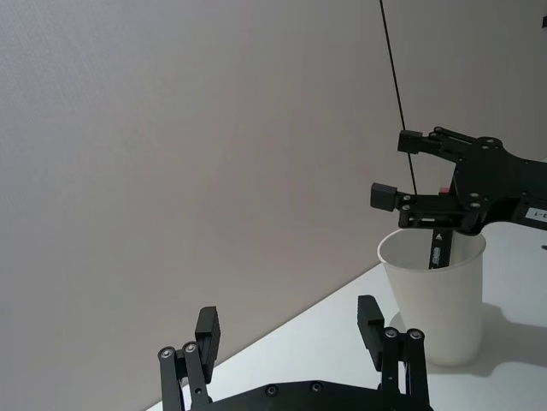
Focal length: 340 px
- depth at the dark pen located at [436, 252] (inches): 12.3
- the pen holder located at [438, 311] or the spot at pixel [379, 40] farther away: spot at pixel [379, 40]
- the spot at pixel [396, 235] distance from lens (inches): 13.0
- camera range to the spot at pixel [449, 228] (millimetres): 234
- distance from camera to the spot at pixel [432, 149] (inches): 11.3
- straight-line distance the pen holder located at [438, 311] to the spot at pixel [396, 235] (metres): 0.080
